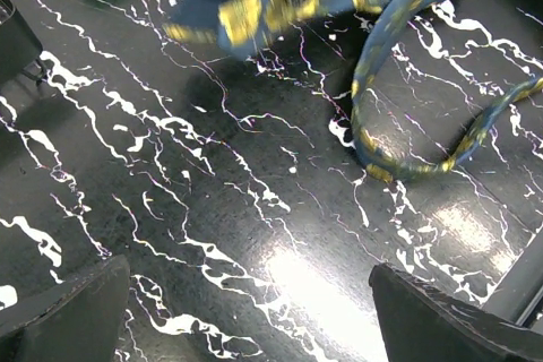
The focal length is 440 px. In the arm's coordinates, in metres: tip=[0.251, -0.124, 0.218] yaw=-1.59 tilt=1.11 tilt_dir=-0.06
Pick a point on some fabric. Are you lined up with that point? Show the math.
Fabric: at (240, 13)
Going straight down, the gripper lands at: (229, 302)
Error right in the image: about -0.002 m
Error up in the image: about 0.187 m
Image right, in the arm's axes = (cos(yaw), sin(yaw)) = (cos(-1.59), sin(-1.59)) = (-0.019, -1.000)
Image up, in the arm's axes = (-sin(yaw), cos(yaw)) = (1.000, -0.019)
Move = error right * image right + error up * image up = -0.002 * (-0.019, -1.000) + 0.187 * (1.000, -0.019) = (0.187, -0.002) m
Goal = tip + move = (0.251, -0.124) + (0.187, -0.002) = (0.438, -0.126) m
Length of the move = sqrt(0.187^2 + (-0.002)^2) = 0.187 m
Lined up (within 0.02 m)? 0.187 >= 0.02, so no
